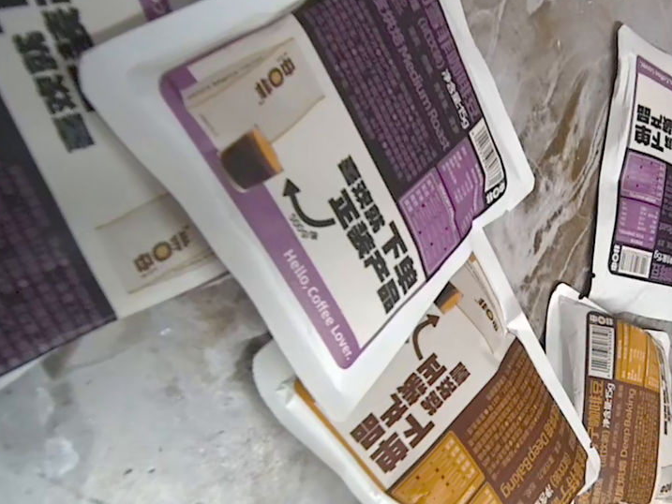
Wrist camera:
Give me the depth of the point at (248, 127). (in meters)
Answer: roughly 0.170 m
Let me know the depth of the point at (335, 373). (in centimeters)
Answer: roughly 18.3 cm
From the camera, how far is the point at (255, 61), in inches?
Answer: roughly 6.7 in
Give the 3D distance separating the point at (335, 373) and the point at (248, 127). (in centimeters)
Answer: roughly 6.3 cm
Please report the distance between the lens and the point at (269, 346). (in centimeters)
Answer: roughly 18.9 cm
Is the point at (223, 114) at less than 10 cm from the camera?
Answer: nope
